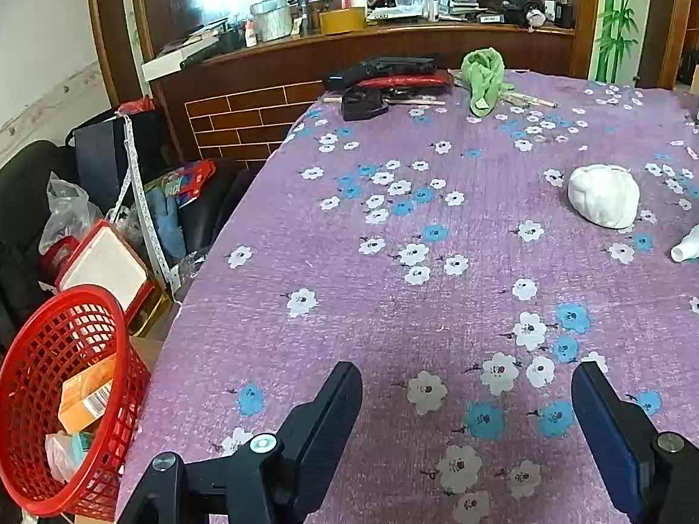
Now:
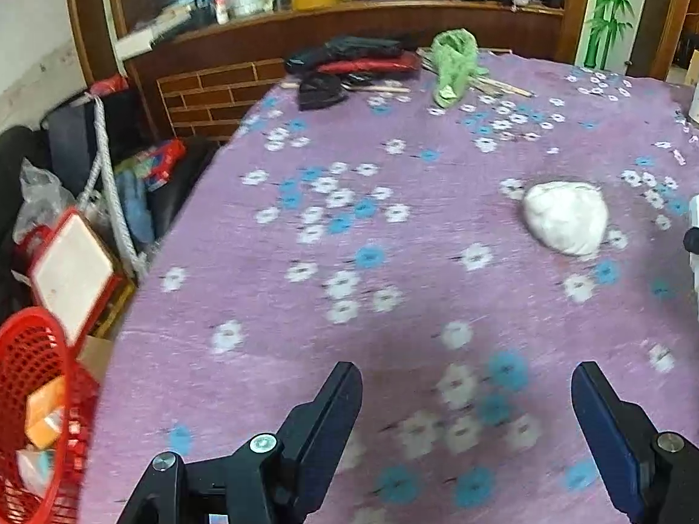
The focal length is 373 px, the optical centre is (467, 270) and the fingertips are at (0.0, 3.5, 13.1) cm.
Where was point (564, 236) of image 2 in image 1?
[605, 211]
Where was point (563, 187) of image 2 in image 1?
[601, 169]
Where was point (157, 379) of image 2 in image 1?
[223, 344]
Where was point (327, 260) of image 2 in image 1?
[395, 236]
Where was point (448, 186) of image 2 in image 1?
[495, 178]
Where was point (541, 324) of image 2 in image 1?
[595, 280]
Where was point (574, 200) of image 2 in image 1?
[611, 179]
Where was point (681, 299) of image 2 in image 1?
out of view
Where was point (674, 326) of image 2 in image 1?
out of view
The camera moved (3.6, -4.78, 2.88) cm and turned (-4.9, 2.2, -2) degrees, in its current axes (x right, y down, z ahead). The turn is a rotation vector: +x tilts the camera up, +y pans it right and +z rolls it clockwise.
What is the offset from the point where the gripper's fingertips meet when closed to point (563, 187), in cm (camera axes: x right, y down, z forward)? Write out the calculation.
Match in image 1: (601, 169)
Lens distortion: too large to triangulate
Estimated depth ≈ 26.9 cm
Right of the camera ≈ 7.2 cm
Down from the camera ≈ -6.2 cm
Offset = (right, down, depth) - fingertips = (7.2, -6.2, 26.9) - (0.0, 3.5, 13.1) = (7.2, -9.7, 13.8) cm
Is that point where the fingertips would close? no
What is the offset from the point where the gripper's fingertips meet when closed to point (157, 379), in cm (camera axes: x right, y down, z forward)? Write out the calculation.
Match in image 1: (223, 344)
Lens distortion: too large to triangulate
Estimated depth ≈ 18.2 cm
Right of the camera ≈ -21.4 cm
Down from the camera ≈ 7.6 cm
Offset = (right, down, depth) - fingertips = (-21.4, 7.6, 18.2) - (0.0, 3.5, 13.1) = (-21.4, 4.1, 5.1) cm
Is that point where the fingertips would close? no
